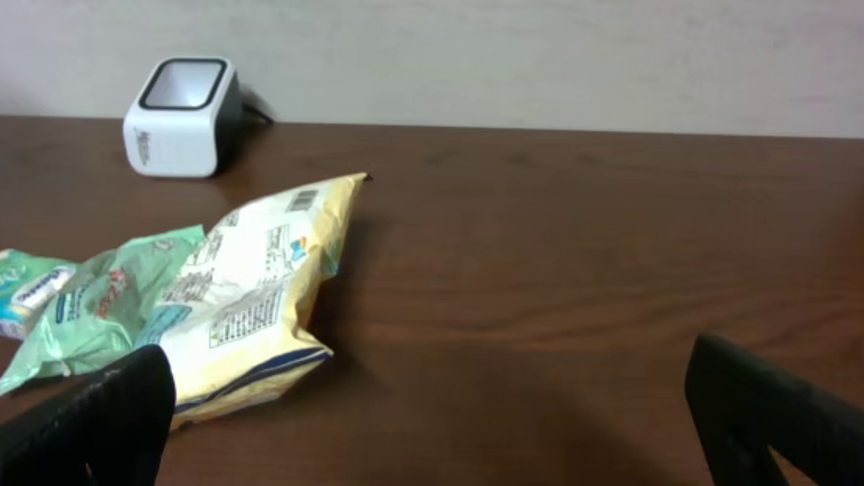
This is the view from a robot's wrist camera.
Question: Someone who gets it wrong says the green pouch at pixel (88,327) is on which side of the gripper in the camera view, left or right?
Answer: right

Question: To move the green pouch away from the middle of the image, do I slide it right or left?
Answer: left

